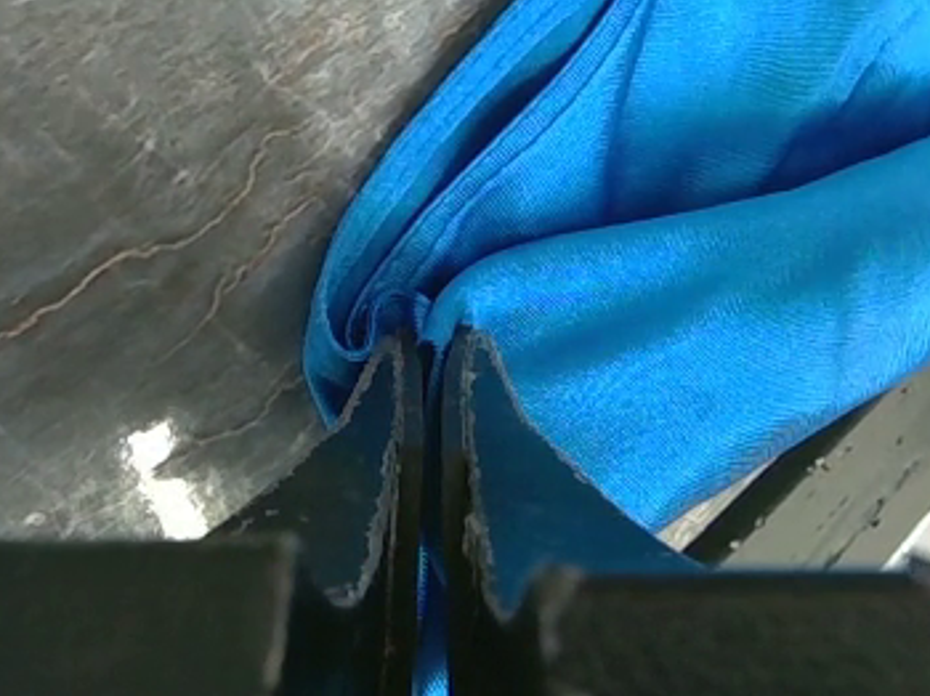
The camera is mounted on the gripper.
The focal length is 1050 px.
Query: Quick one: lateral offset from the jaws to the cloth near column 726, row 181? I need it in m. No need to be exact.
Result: 0.06 meters to the right, roughly.
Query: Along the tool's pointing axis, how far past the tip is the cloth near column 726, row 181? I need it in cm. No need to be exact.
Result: Around 6 centimeters to go.
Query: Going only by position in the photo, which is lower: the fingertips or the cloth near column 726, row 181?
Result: In the photo, the fingertips appear lower than the cloth near column 726, row 181.
